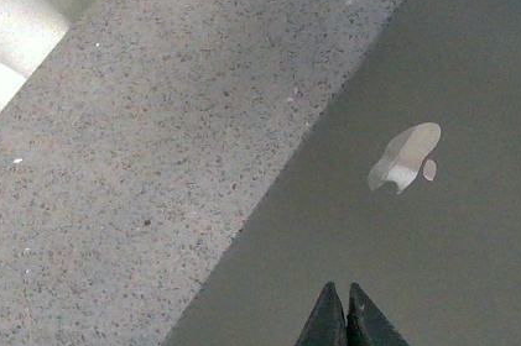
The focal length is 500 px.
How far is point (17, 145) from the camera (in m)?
0.344
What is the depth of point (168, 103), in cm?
31.8
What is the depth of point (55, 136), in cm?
33.6
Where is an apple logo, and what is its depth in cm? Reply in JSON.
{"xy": [404, 158], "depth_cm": 25.7}
